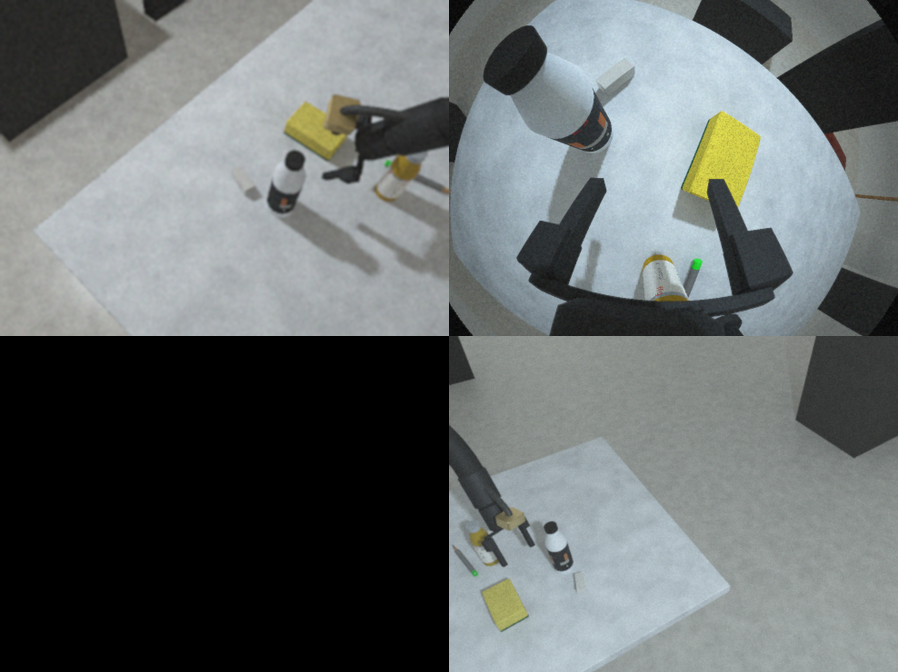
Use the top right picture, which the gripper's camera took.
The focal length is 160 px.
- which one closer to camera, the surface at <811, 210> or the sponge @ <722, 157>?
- The sponge @ <722, 157>.
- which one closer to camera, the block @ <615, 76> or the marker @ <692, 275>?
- The block.
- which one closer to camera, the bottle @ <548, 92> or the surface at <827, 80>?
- The bottle @ <548, 92>.
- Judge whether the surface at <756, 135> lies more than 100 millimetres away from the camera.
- Yep.
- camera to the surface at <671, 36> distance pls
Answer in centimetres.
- 20.6 centimetres.
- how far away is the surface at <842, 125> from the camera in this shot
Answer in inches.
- 37.6 inches.
